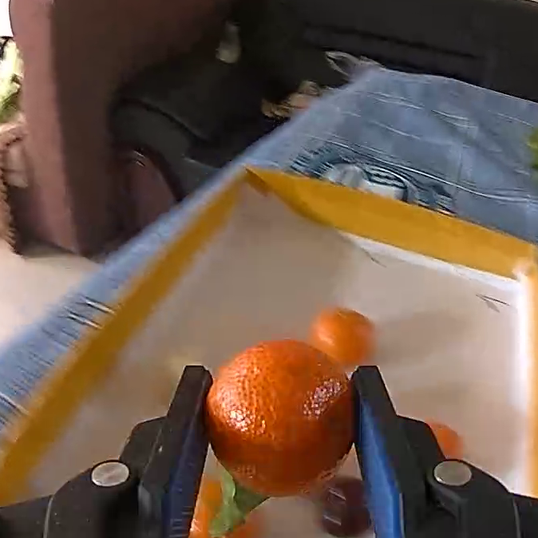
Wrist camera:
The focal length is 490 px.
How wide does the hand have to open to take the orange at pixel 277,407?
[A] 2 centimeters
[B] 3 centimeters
[B]
